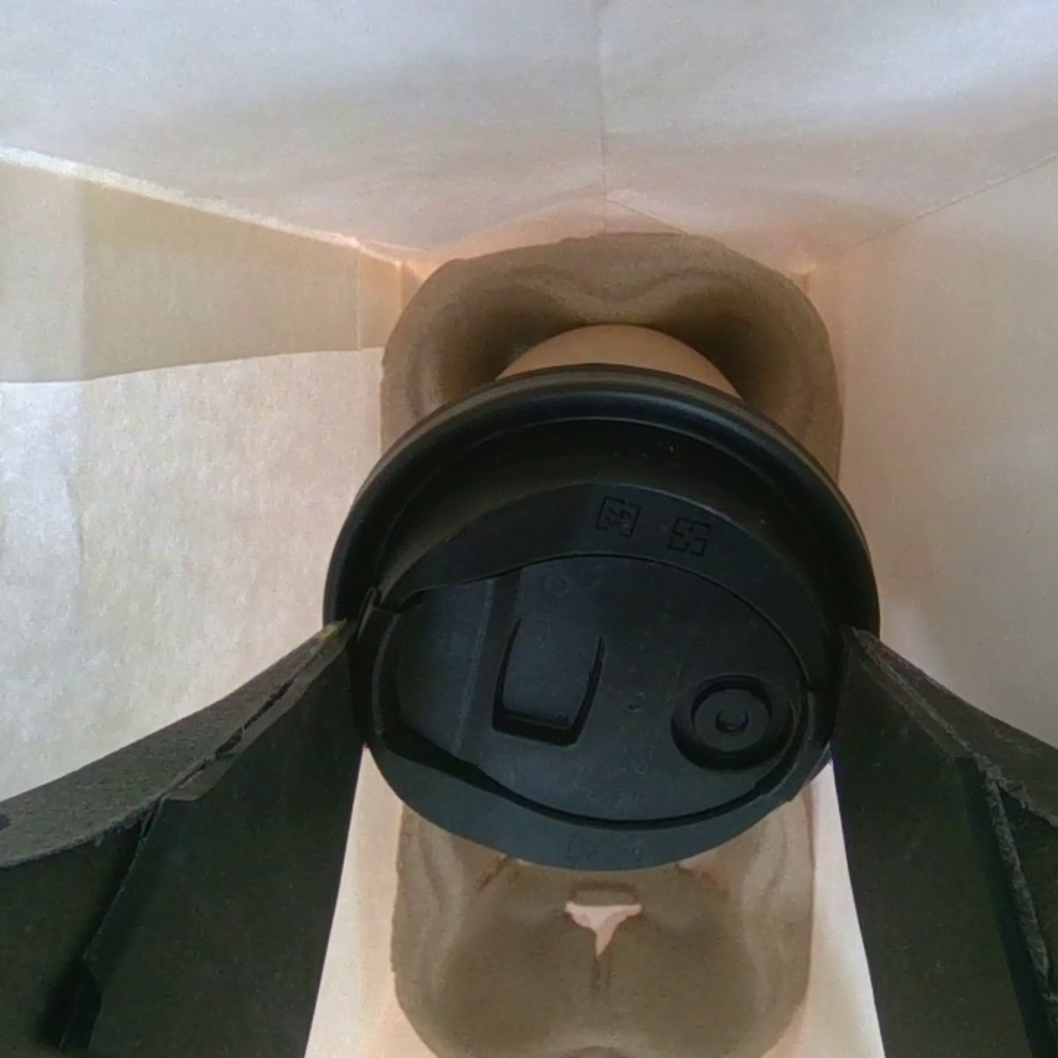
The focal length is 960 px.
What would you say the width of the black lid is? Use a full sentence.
Width-wise, the black lid comes in at 3.0 inches.
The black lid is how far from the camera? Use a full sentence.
From where the picture was taken, the black lid is about 5.2 inches away.
